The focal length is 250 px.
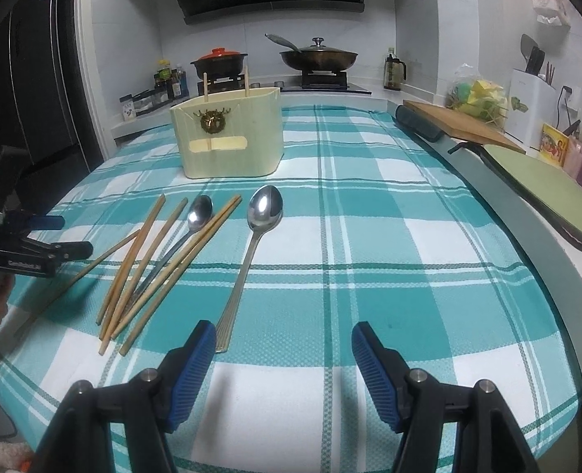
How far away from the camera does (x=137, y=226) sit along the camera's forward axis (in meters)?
0.296

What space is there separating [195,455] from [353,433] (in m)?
0.097

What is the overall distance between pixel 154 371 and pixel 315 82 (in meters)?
1.072

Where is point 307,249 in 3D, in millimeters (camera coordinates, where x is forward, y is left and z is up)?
(246, -16, -13)

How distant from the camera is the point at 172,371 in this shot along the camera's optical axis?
7.2 cm

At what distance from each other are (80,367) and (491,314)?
0.365 meters

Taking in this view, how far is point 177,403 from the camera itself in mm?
62

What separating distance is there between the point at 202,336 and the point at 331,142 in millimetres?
469

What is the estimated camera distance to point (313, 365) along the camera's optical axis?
0.506ft

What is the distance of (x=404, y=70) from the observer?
0.923 m

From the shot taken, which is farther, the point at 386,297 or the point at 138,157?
the point at 138,157

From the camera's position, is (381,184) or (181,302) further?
(381,184)

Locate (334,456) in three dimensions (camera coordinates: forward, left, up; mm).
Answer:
(102, -27, -124)

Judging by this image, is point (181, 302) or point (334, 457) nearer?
point (334, 457)

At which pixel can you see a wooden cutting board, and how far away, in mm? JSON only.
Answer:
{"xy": [460, 123], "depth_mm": 411}

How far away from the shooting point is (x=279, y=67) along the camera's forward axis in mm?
1120

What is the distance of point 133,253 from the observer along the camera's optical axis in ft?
0.813

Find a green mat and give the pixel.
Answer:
(551, 193)

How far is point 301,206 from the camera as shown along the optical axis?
1.004 feet
